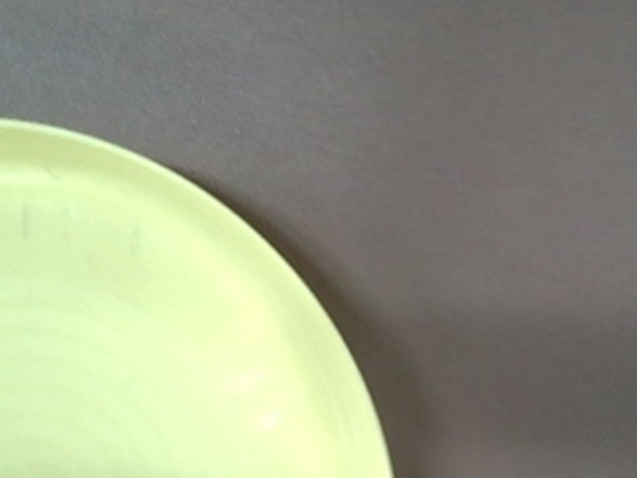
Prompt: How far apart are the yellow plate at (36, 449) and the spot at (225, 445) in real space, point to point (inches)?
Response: 2 inches

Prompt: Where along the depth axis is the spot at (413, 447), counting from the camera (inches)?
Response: 7 inches

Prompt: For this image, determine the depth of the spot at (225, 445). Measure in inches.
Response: 7 inches

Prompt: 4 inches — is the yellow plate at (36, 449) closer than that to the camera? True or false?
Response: false

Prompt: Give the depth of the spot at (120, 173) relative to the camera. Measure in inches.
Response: 7 inches

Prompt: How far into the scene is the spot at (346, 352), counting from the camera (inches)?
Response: 7 inches

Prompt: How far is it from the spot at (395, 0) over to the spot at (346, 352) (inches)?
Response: 3 inches

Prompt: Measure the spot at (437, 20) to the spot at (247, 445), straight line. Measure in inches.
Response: 4 inches

